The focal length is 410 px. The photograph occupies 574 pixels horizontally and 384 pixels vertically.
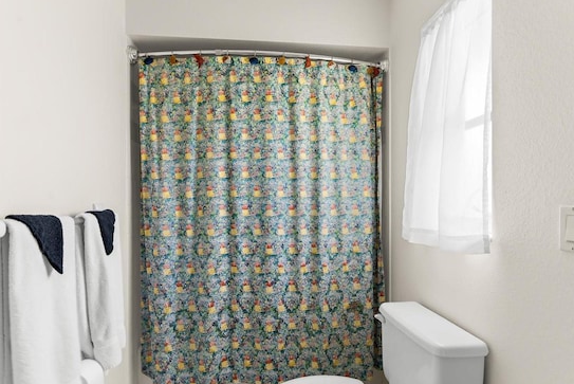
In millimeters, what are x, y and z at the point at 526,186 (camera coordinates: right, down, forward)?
(660, -14, 1117)

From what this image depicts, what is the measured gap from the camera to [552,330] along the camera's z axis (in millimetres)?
1003

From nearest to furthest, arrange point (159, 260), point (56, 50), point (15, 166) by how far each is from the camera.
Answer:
point (15, 166), point (56, 50), point (159, 260)

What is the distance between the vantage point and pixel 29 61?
3.88ft

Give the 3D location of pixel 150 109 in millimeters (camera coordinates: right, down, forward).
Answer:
(-719, -433, 2154)

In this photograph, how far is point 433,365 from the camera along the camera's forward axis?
1297 millimetres

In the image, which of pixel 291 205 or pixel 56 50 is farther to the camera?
pixel 291 205

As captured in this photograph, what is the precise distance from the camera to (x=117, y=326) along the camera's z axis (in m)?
1.32

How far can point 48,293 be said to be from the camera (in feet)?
3.28

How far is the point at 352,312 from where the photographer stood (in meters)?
2.21

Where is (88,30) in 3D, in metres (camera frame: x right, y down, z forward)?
(-0.78, -0.63, 1.62)

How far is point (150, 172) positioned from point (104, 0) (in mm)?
812

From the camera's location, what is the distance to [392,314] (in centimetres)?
163

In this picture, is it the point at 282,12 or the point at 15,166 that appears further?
the point at 282,12

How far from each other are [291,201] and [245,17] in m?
1.00

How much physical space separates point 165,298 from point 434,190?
144 cm

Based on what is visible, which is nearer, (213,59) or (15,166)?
(15,166)

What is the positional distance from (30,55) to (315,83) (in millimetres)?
1387

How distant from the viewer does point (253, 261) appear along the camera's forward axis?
85.8 inches

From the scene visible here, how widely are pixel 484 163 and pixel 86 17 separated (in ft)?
5.08

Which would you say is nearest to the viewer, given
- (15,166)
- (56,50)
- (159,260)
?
(15,166)

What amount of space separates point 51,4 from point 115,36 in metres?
0.65

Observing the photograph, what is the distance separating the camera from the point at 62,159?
1.39 metres
